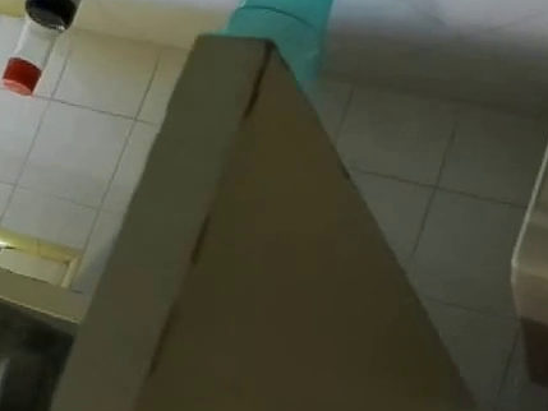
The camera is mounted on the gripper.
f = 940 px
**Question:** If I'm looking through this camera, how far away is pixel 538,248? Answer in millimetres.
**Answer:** 558 millimetres.

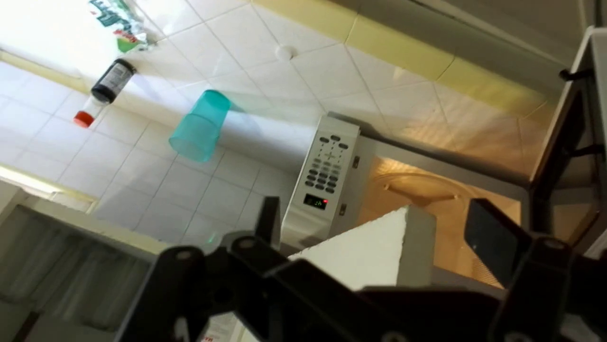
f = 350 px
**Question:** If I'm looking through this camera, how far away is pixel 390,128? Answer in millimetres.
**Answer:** 661 millimetres.

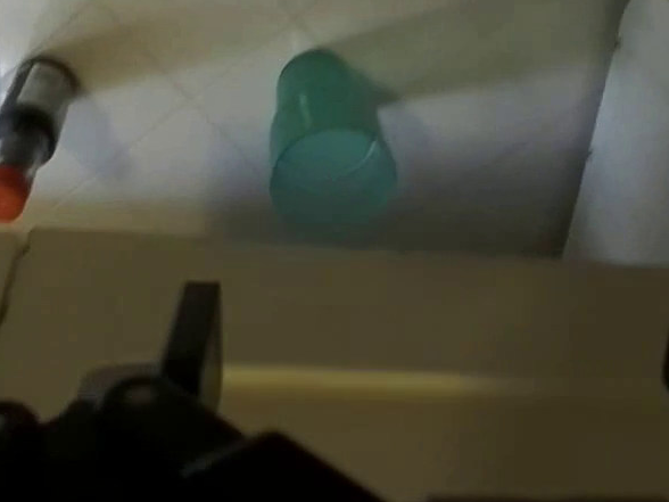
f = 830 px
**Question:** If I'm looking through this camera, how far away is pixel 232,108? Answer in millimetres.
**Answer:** 663 millimetres.

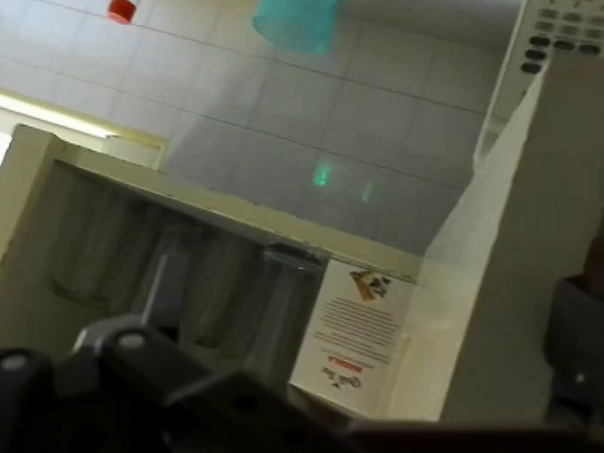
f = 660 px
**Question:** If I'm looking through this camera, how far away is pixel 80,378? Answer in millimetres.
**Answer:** 111 millimetres.

